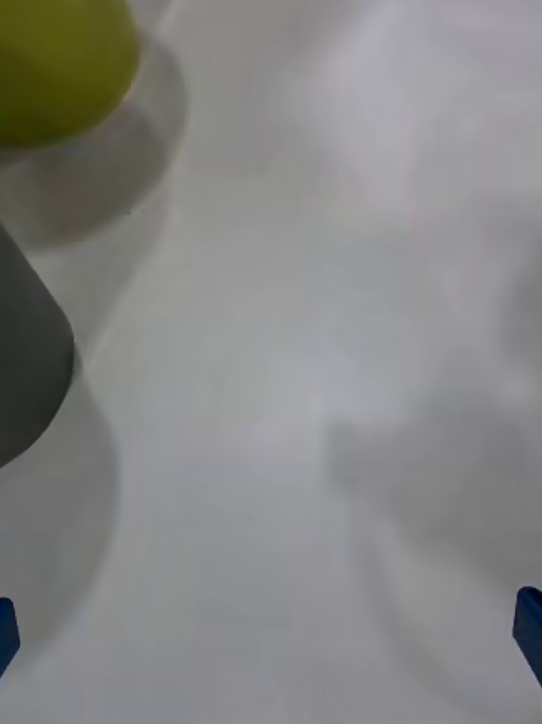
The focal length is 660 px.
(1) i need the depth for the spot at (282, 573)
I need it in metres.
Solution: Roughly 0.359 m
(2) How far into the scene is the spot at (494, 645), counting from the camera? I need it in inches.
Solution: Roughly 12.8 in
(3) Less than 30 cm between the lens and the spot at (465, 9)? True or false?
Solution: False
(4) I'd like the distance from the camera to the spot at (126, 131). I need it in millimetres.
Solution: Roughly 513 mm
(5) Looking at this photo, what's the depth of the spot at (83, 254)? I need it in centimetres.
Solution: Roughly 47.4 cm
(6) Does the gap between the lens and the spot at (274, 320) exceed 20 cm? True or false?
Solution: True
